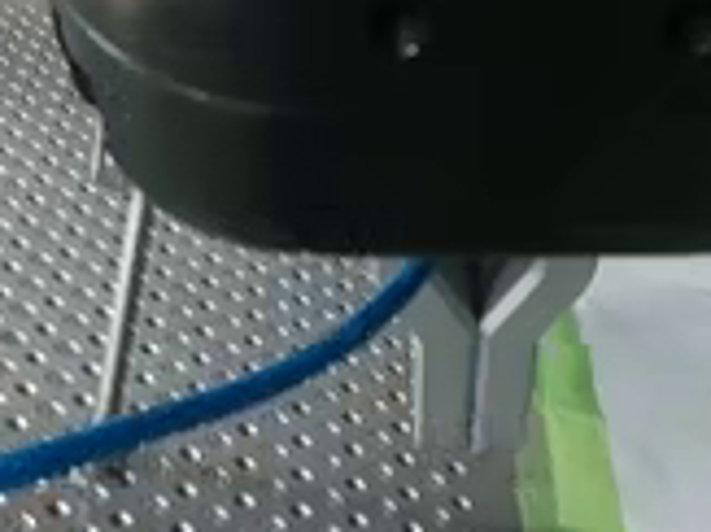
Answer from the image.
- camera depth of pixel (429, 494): 48 cm
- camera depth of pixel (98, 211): 60 cm
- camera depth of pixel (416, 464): 49 cm
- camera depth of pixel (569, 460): 52 cm
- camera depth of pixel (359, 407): 51 cm
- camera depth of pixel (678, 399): 59 cm
